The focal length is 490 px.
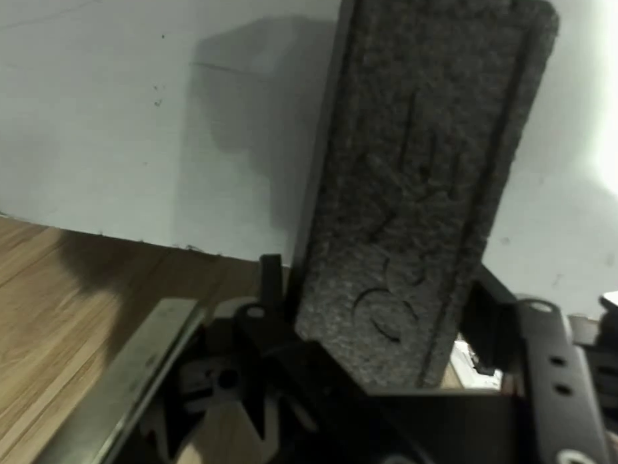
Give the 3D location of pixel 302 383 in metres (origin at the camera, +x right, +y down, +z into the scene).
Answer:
(-0.001, 0.027, 0.088)

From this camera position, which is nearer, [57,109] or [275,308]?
[275,308]

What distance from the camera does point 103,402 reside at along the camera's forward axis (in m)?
0.09

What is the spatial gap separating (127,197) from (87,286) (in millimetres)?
652

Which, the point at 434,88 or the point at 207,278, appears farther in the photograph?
the point at 207,278

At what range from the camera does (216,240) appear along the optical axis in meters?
0.19

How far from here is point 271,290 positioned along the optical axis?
0.13 metres

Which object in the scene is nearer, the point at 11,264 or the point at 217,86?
the point at 217,86

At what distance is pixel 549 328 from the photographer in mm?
117

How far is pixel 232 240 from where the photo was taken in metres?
0.19

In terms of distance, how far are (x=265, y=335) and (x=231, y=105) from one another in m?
0.10

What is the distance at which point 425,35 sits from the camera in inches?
4.67

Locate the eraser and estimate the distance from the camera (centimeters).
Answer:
(423, 157), 12.6 centimeters

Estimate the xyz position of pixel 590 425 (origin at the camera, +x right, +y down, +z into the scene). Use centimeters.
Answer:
(4.4, 3.0, 8.0)

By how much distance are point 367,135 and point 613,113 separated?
10.4 centimetres

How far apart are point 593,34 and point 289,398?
0.518 feet

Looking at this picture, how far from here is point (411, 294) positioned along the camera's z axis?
0.453 ft

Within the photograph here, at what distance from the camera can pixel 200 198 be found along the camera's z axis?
0.625 feet
